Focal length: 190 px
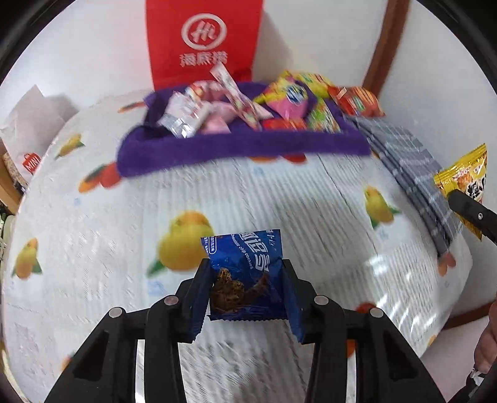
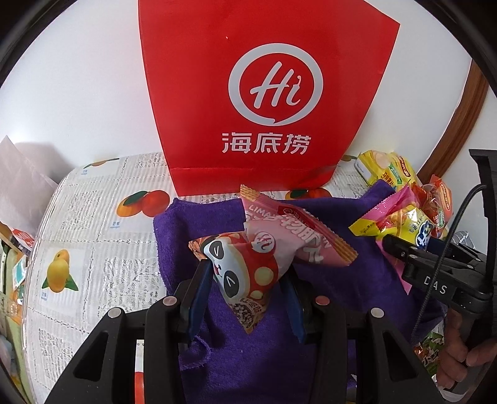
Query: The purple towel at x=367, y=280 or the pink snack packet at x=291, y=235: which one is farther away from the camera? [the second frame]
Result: The purple towel
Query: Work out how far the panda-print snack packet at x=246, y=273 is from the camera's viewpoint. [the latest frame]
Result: Approximately 8.9cm
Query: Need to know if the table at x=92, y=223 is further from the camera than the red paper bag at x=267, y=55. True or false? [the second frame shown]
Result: True
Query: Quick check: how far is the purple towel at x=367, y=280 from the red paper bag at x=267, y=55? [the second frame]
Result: Approximately 25.6cm
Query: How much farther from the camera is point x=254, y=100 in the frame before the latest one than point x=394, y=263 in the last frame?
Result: 18.8cm
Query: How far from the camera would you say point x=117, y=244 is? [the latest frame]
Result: Approximately 20.1cm
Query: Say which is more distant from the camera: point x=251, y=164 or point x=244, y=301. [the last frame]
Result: Point x=251, y=164
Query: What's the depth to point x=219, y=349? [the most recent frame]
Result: Approximately 14.4cm
